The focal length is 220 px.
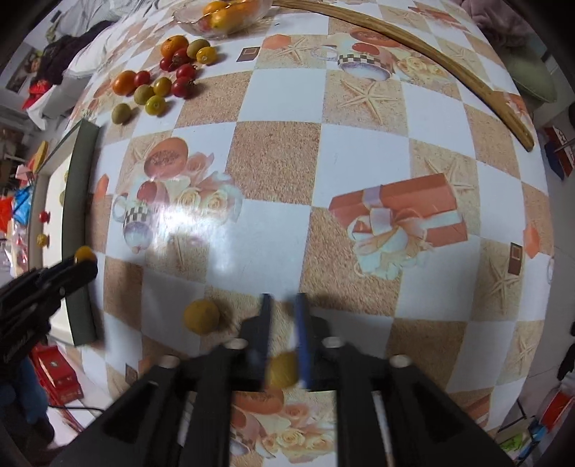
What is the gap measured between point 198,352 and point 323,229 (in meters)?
0.132

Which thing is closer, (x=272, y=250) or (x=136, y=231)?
(x=272, y=250)

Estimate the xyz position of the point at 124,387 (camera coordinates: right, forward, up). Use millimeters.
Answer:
(-176, 161, -159)

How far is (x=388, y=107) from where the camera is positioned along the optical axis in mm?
132

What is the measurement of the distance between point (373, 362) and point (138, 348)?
0.667ft

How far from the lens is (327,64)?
14.3 cm

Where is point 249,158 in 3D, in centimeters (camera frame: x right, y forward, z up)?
(-2.3, 15.0, 6.2)

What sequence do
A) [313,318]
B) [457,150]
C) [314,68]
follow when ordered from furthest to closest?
[314,68]
[457,150]
[313,318]

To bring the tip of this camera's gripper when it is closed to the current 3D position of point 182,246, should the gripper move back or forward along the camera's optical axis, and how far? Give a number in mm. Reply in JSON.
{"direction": "forward", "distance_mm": 27}

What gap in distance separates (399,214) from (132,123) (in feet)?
0.917

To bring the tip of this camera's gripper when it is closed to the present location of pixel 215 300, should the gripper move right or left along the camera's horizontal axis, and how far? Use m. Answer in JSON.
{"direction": "left", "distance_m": 0.048}

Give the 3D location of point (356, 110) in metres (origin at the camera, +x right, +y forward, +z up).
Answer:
(0.056, 0.137, 0.101)

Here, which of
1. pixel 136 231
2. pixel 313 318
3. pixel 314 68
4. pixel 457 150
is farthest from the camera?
pixel 136 231

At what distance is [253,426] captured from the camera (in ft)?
0.439

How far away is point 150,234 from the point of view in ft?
0.536

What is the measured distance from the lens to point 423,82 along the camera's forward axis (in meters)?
0.126

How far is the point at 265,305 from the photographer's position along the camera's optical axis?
0.110m

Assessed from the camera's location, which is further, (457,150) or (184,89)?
(184,89)

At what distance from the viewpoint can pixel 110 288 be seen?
172 millimetres

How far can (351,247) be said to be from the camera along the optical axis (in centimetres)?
13.4

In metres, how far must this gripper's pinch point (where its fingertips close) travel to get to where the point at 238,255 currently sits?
0.046

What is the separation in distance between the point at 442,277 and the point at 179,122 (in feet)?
0.817

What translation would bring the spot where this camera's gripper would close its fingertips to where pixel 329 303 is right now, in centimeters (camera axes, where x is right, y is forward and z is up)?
(2.9, 0.6, 0.0)

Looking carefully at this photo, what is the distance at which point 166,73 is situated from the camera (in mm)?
179

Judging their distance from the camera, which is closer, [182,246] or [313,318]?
[313,318]

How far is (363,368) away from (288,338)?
0.266ft

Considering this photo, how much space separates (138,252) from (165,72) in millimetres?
219
